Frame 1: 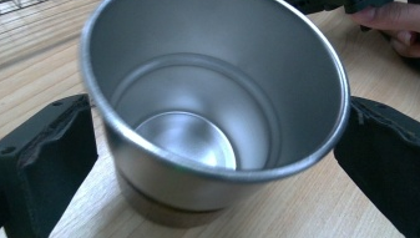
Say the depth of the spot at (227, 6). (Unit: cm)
10.6
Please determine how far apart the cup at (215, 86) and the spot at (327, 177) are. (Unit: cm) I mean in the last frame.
9.4
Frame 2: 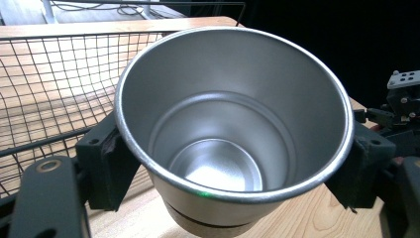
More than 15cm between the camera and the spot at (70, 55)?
yep
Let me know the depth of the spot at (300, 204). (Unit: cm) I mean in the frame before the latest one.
15.0
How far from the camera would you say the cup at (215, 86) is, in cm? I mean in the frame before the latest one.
11.8
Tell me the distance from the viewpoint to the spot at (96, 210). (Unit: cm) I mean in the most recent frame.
19.0
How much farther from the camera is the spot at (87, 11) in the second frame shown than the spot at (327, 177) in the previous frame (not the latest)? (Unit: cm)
159.2
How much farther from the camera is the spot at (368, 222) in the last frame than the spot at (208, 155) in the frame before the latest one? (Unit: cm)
11.8
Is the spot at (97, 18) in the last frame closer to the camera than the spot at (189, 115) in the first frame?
nope
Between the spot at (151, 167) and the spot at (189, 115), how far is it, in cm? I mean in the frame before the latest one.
6.9
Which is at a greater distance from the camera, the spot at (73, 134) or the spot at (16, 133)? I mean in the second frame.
spot at (16, 133)
